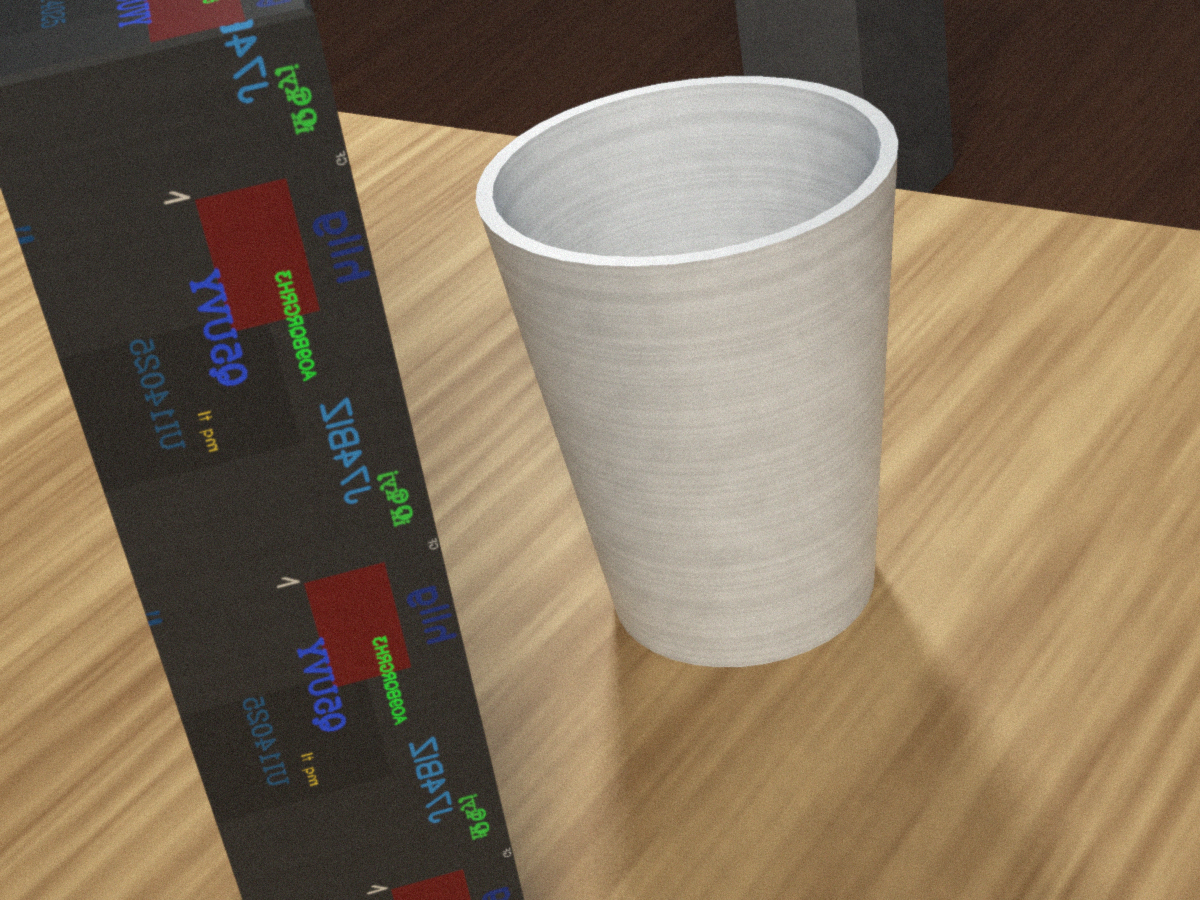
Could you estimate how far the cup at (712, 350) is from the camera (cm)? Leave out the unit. 34.6
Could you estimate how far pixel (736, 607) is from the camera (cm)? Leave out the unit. 38.4
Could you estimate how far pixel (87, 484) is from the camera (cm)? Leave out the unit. 48.8
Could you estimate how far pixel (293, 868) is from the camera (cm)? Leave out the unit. 28.7
